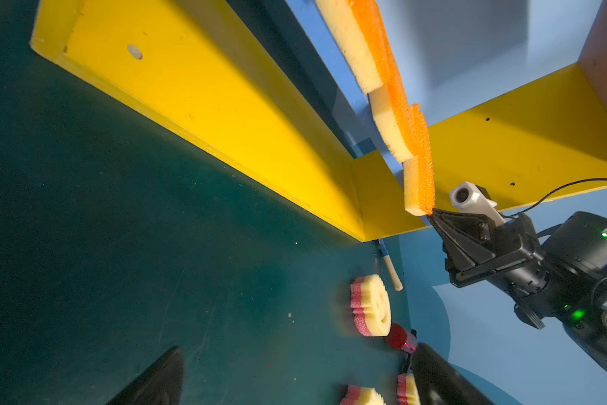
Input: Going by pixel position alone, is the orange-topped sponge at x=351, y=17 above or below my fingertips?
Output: above
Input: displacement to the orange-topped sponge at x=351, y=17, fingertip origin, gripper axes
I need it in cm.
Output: right: 3.2, up: 12.7, forward: 9.9
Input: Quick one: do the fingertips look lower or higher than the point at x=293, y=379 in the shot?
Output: higher
